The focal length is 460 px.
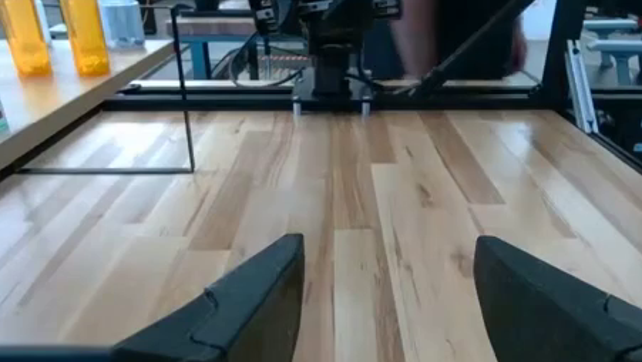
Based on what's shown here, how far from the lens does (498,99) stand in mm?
721

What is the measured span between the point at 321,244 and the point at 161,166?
255 millimetres

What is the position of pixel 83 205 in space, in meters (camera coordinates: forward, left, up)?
(0.474, 0.234, -0.024)

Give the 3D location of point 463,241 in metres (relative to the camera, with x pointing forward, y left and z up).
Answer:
(0.399, -0.126, -0.053)

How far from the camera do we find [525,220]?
427 mm

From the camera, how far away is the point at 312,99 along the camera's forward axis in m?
0.71

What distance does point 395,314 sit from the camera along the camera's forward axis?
0.32 metres

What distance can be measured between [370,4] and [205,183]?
28.5cm

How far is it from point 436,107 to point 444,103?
0.049 ft

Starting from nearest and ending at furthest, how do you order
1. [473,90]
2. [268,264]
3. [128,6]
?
[268,264], [128,6], [473,90]

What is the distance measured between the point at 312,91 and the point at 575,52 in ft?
1.34

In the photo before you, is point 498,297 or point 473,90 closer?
point 498,297

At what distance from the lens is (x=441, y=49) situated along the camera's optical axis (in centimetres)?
71.8

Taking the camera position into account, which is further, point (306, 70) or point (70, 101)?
point (306, 70)

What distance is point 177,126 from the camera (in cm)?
67.8

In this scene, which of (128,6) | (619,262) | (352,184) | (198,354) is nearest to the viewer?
(198,354)

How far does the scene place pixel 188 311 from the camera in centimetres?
6.9

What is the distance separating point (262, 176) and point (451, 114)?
33.9 centimetres

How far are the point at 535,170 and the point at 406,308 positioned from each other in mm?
293

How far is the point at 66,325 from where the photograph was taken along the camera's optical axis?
12.71 inches

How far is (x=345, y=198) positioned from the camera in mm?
475

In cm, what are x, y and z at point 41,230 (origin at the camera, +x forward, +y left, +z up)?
(43.7, 25.2, -4.4)

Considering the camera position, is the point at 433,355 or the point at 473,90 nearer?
the point at 433,355
